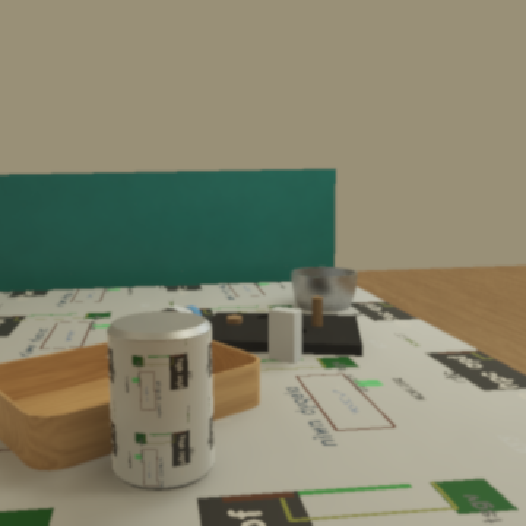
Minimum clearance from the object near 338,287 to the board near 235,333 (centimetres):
6.6 centimetres
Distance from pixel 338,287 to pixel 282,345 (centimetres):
26.7 centimetres
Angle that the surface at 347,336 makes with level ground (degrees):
0°
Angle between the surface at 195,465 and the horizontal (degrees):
90°
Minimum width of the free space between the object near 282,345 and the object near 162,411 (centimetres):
23.7 centimetres
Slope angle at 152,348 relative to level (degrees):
89°
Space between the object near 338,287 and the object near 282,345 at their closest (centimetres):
23.3 centimetres
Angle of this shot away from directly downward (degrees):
82°
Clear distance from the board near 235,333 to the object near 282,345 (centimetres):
0.8 centimetres
